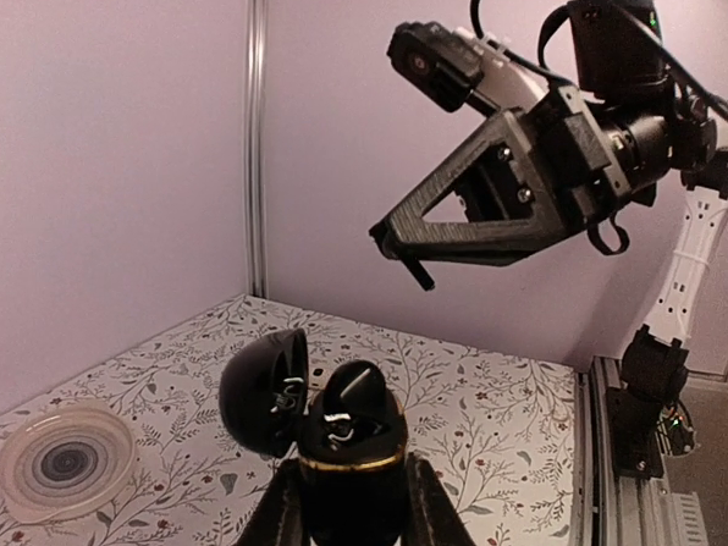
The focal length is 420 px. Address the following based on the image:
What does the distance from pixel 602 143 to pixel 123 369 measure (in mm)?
686

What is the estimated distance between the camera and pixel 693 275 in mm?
383

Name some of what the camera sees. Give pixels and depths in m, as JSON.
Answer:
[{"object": "open black charging case", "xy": [352, 497], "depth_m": 0.071}]

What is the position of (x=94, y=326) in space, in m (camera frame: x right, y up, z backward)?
(-0.437, -0.089, -0.576)

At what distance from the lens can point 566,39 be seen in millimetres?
553

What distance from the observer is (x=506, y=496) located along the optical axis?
0.389 m

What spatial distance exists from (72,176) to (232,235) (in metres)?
0.397

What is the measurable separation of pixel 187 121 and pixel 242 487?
0.616 m

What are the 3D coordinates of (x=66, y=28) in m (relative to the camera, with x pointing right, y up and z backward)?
(-0.422, 0.348, -0.415)

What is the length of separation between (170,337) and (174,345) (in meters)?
0.029

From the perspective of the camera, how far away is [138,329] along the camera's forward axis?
66.3 cm

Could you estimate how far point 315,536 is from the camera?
6.3cm

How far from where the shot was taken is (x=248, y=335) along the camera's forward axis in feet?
2.401

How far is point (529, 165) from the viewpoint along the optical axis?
17.3 cm

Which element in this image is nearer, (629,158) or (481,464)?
(629,158)

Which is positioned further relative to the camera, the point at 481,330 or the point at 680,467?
the point at 481,330

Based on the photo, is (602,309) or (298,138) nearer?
(602,309)

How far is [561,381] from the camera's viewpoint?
0.606 m
